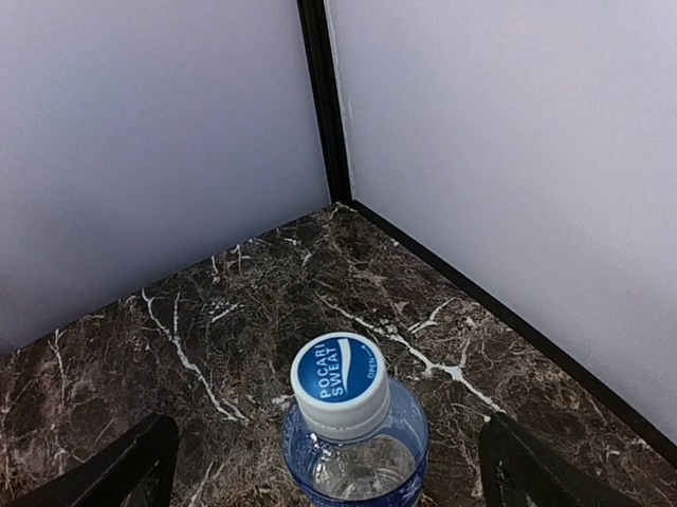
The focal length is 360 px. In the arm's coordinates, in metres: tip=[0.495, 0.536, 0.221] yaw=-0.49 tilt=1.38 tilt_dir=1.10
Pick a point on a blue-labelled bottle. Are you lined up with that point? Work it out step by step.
Blue-labelled bottle: at (355, 425)
Where the gripper would land if lowered vertically: (342, 476)
Gap right in the image ~ 0.007 m
Gap up in the image ~ 0.008 m
Image right, in the arm's axes = (cos(yaw), sin(yaw)) = (cos(-0.49), sin(-0.49)) = (0.882, -0.471)
Image up, in the arm's axes = (-sin(yaw), cos(yaw)) = (0.471, 0.882)
Move = gap right * image right + gap up * image up = 0.007 * (0.882, -0.471) + 0.008 * (0.471, 0.882) = (0.010, 0.004) m
New position = tip + move = (0.495, 0.536) + (0.010, 0.004) = (0.505, 0.540) m
Distance to move = sqrt(0.010**2 + 0.004**2) = 0.011 m
Lined up (within 0.02 m)? 0.011 < 0.02, so yes
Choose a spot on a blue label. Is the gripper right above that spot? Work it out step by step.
Blue label: at (336, 370)
Where the gripper would land if lowered vertically: (342, 476)
Gap right in the image ~ 0.003 m
Gap up in the image ~ 0.020 m
Image right, in the arm's axes = (cos(yaw), sin(yaw)) = (cos(-0.49), sin(-0.49)) = (0.882, -0.471)
Image up, in the arm's axes = (-sin(yaw), cos(yaw)) = (0.471, 0.882)
Move = gap right * image right + gap up * image up = 0.003 * (0.882, -0.471) + 0.020 * (0.471, 0.882) = (0.012, 0.016) m
New position = tip + move = (0.495, 0.536) + (0.012, 0.016) = (0.507, 0.552) m
Distance to move = sqrt(0.012**2 + 0.016**2) = 0.02000 m
Lined up (within 0.02 m)? 0.02000 >= 0.02, so no
